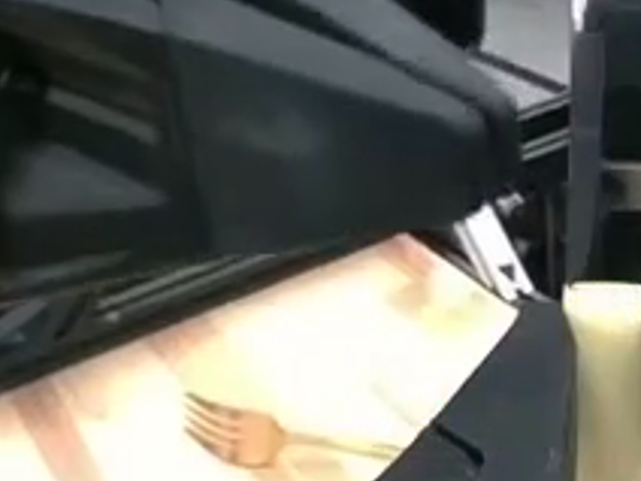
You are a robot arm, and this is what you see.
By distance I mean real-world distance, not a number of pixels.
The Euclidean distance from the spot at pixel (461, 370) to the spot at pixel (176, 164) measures 42 centimeters.
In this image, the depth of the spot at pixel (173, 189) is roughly 12 centimeters.
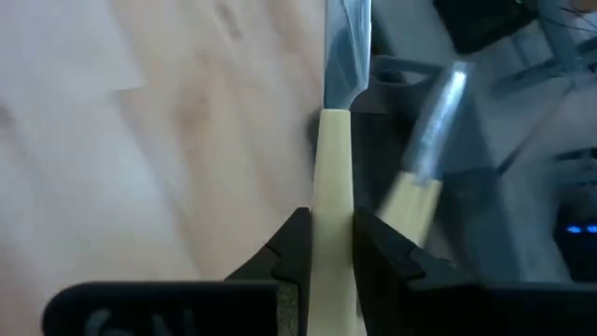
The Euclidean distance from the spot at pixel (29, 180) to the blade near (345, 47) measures 17 centimeters.
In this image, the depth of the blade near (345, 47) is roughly 10 centimeters.
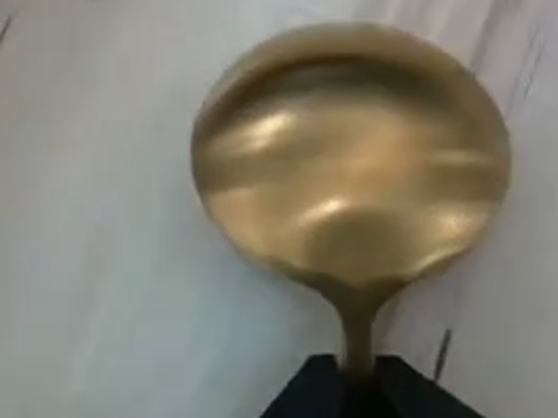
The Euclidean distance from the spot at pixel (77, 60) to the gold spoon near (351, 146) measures 5 centimeters.
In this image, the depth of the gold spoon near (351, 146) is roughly 9 centimeters.
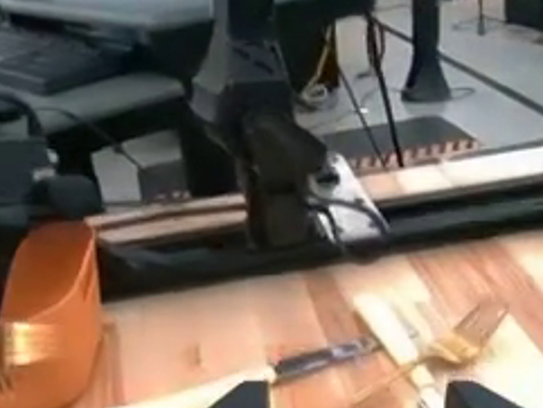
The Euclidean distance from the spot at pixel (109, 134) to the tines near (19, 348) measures 53 centimeters.
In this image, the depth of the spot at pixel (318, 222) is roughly 62 centimeters.
